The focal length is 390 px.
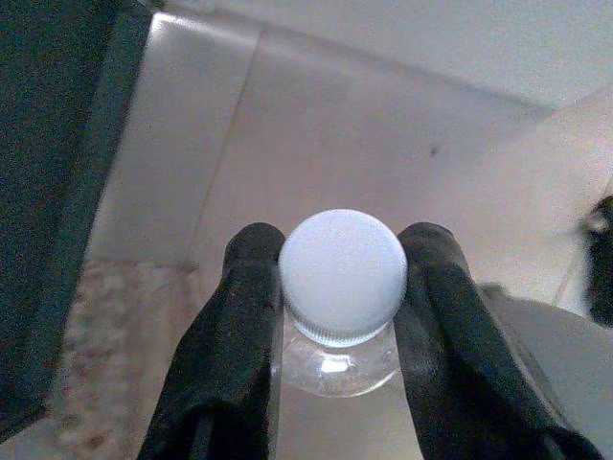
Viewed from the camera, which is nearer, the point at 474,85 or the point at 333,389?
the point at 333,389

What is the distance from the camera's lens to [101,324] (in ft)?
2.542

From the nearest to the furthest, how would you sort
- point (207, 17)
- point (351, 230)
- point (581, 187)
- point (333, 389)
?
point (351, 230), point (333, 389), point (581, 187), point (207, 17)

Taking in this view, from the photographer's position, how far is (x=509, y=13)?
0.362 metres

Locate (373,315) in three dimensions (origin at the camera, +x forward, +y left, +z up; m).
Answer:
(0.080, -0.013, -0.018)

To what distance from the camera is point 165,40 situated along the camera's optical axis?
0.691 metres

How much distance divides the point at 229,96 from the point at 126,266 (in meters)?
0.380

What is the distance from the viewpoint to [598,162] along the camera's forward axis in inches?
22.05

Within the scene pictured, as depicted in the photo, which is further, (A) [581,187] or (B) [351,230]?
(A) [581,187]

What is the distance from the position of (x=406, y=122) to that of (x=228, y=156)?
0.306 meters

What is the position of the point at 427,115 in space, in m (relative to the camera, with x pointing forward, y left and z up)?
(0.602, -0.182, 0.175)

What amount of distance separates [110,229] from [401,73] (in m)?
0.598

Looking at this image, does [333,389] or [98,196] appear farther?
[98,196]

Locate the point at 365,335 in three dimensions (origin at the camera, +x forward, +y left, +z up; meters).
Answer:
(0.082, -0.012, -0.022)

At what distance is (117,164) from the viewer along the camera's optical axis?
2.388ft

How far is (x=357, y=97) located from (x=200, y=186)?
1.030 ft

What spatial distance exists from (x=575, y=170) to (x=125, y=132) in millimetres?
748

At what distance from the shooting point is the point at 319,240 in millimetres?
84

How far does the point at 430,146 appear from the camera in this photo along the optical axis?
1.985 ft

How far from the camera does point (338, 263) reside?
0.082m

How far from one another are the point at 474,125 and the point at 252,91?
0.364 meters

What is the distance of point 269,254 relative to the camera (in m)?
0.086

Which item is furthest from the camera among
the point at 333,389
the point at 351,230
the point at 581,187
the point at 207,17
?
the point at 207,17
